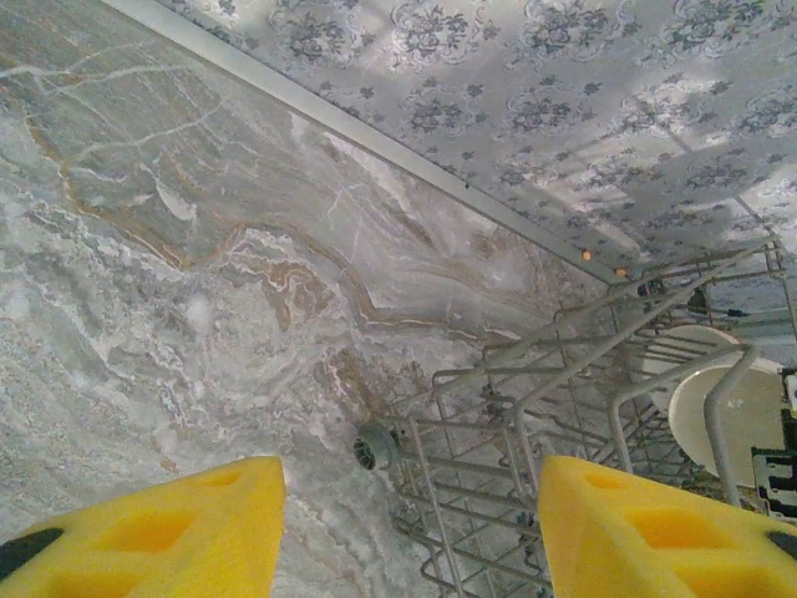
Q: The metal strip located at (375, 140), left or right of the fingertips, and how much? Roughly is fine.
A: left: 0.03 m
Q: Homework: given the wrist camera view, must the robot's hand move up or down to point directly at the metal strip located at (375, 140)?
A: up
